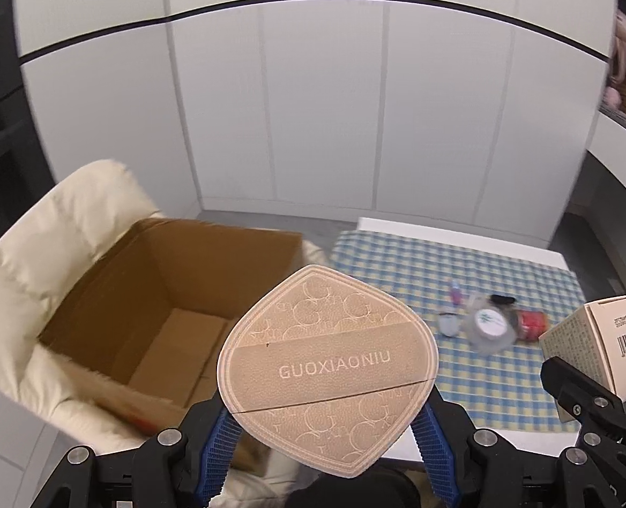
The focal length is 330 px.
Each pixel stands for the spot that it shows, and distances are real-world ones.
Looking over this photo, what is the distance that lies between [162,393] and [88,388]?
6.35 inches

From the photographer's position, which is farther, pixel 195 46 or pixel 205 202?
pixel 205 202

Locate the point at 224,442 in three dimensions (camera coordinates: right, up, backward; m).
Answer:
(-0.027, -0.055, -0.083)

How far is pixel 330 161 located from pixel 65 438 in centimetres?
150.3

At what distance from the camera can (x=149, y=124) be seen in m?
1.167

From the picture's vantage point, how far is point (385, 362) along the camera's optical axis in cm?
9.4

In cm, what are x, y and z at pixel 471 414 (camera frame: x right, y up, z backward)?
(23.4, -23.2, -40.3)

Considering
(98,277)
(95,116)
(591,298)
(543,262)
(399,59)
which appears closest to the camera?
(98,277)

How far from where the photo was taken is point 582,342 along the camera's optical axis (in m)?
0.111

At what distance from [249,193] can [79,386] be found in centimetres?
132.9

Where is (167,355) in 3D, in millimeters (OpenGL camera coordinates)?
(-270, -180, -543)

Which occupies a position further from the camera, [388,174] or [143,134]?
[388,174]

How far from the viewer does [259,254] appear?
1.601 feet

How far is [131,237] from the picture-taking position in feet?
1.610

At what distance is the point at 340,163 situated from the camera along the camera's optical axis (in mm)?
1392

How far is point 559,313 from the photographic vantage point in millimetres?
538

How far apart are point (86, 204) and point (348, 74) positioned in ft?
3.321

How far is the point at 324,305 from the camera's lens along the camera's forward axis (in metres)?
0.105

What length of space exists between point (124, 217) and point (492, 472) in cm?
70.0

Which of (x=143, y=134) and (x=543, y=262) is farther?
(x=143, y=134)

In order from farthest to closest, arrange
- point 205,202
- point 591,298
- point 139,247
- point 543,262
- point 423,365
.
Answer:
point 205,202
point 591,298
point 543,262
point 139,247
point 423,365

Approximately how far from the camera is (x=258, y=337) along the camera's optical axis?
0.098 meters

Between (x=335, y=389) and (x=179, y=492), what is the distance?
5.3 cm
